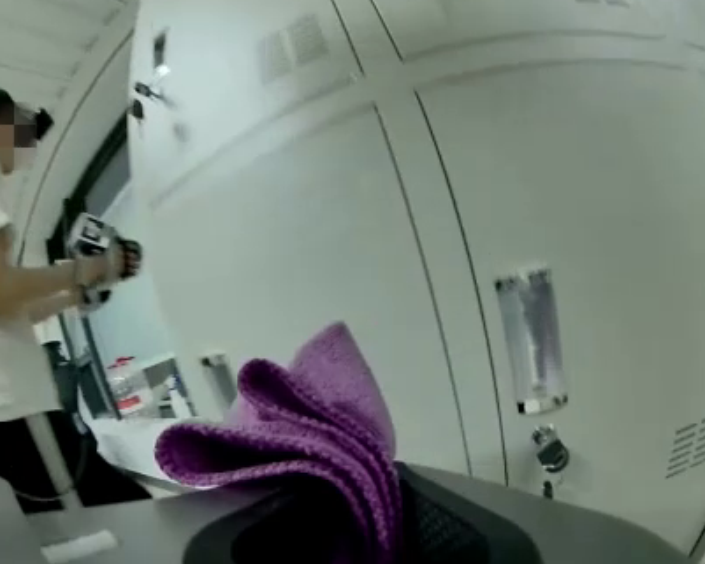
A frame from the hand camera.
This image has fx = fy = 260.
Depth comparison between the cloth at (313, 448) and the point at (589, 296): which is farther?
the point at (589, 296)
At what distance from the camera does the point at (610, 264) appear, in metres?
0.141 m
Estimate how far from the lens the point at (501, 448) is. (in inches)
6.6 in
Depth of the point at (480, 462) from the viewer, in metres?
0.174 m
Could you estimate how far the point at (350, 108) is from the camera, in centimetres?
19.4 cm
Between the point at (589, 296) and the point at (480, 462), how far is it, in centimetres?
16.0 cm
